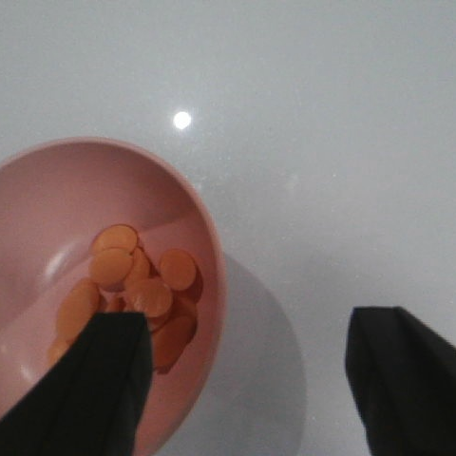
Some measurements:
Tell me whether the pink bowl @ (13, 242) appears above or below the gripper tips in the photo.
Above
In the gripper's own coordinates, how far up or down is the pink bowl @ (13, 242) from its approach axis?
0.023 metres down
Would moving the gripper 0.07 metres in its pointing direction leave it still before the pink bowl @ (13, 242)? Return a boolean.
True
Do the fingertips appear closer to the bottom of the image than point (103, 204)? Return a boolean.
True
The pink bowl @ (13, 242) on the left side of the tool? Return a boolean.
True
